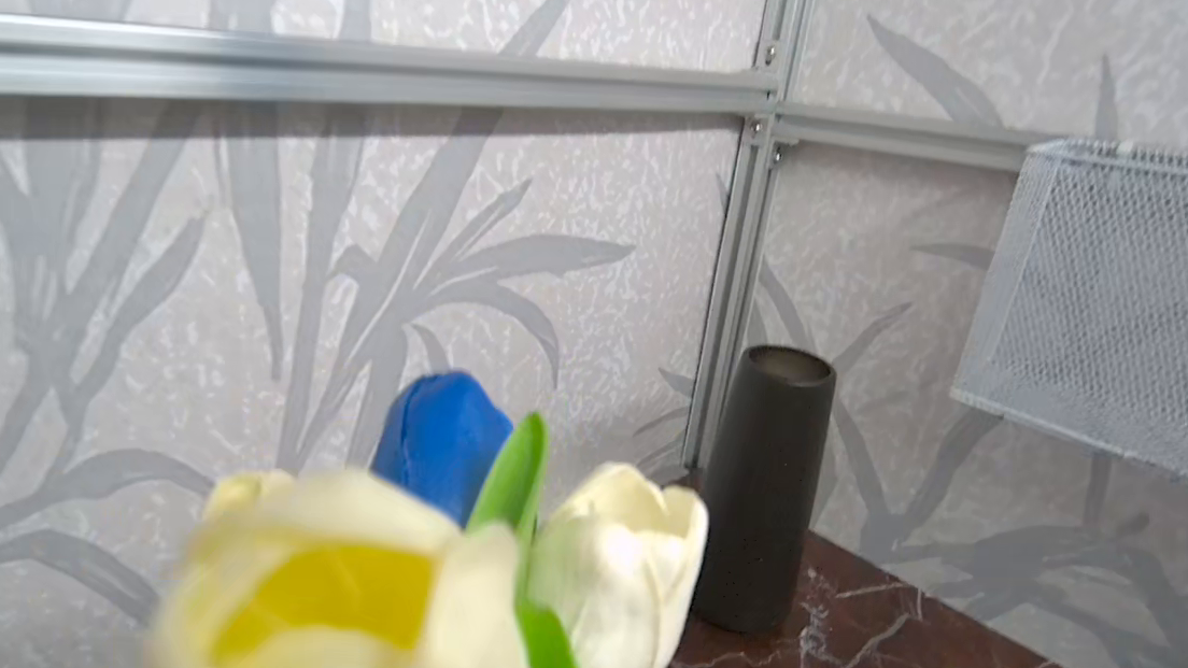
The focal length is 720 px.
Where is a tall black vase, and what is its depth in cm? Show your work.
Position in the image: (763, 463)
Endpoints: (730, 629), (788, 348)
Size in the image = √((788 - 730)² + (629 - 348)²) = 287 px
Physical size ≈ 21.9 cm
Distance = focal length × physical size / size in the image = 720 × 21.9 / 287 = 54.9 cm
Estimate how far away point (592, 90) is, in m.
0.544
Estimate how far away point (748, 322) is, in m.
0.818
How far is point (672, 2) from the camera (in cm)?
62.0
